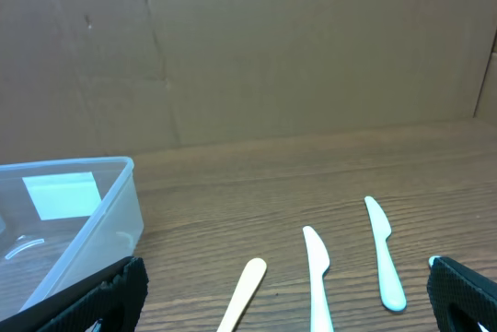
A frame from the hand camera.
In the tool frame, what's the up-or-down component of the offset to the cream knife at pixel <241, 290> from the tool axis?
Shift 16.7 centimetres down to line up.
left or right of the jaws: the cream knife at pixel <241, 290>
Should be left.
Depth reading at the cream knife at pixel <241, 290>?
Its depth is about 29.7 centimetres.
